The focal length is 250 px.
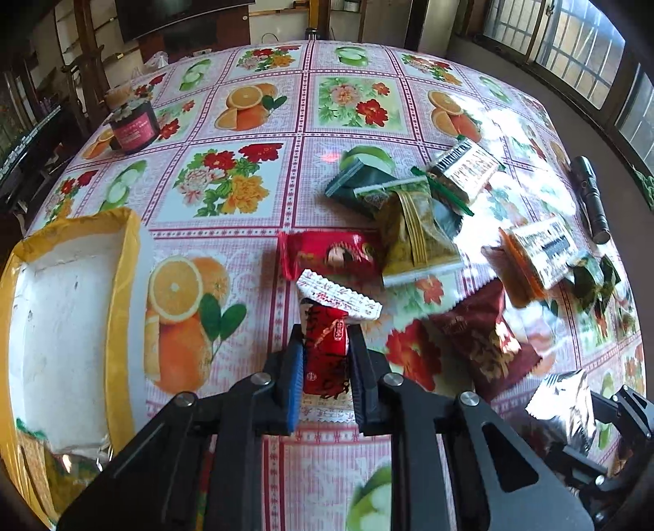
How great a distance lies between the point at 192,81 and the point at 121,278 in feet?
1.105

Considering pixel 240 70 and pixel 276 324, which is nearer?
pixel 276 324

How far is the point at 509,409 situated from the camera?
10.8 centimetres

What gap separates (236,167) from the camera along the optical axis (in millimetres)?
189

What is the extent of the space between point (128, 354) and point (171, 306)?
43mm

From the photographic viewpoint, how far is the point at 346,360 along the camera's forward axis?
9.9 cm

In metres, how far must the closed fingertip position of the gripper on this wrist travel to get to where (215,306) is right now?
0.064

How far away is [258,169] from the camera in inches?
7.38

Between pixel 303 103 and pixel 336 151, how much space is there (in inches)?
3.54

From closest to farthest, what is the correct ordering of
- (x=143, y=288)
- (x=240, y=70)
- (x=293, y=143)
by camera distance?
1. (x=143, y=288)
2. (x=293, y=143)
3. (x=240, y=70)

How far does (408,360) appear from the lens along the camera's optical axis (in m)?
0.124

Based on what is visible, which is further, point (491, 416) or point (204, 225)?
point (204, 225)

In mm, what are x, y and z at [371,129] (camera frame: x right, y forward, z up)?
(47, 219, 139)

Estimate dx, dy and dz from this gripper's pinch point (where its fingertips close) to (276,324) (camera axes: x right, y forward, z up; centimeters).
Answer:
(-2.6, 0.0, 0.5)

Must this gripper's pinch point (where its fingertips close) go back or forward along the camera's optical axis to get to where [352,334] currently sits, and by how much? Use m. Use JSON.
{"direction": "back", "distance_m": 0.028}

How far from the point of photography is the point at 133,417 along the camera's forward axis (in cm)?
8.2

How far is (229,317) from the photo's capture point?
131 millimetres

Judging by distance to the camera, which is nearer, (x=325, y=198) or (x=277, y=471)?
(x=277, y=471)

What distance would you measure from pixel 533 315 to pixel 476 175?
4.84 inches

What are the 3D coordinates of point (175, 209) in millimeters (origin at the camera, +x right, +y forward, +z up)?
(-116, 167, 47)

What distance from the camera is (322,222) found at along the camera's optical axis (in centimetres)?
16.3

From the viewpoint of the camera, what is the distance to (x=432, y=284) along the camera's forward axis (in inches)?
5.75

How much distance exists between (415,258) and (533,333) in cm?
11.7

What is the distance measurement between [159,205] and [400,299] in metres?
0.195

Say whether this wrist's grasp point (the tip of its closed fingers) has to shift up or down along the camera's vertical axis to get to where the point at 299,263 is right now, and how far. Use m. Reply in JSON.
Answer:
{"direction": "up", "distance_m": 0.038}

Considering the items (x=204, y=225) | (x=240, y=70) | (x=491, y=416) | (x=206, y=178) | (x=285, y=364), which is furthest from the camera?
(x=240, y=70)

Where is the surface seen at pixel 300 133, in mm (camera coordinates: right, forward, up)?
(-23, 214, 129)
